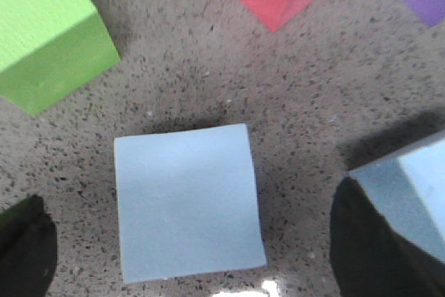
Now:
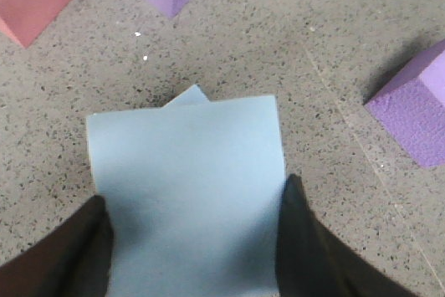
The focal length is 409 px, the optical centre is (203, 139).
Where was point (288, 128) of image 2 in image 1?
out of view
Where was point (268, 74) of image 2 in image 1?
out of view
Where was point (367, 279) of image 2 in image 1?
on the gripper
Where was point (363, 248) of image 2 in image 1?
out of view
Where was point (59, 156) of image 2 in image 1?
[291, 155]
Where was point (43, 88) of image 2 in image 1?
[283, 78]
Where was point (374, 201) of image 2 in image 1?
out of view
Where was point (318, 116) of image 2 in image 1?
out of view
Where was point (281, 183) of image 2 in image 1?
moved
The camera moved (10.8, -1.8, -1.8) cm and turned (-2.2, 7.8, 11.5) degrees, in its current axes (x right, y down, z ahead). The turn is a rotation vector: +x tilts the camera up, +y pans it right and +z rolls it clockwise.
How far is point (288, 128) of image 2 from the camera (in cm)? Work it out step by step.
Same point in image 1: out of view, so can't triangulate
Depth by eye: about 28.2 cm
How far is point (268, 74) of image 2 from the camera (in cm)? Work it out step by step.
Same point in image 1: out of view, so can't triangulate
Depth by eye: about 28.7 cm
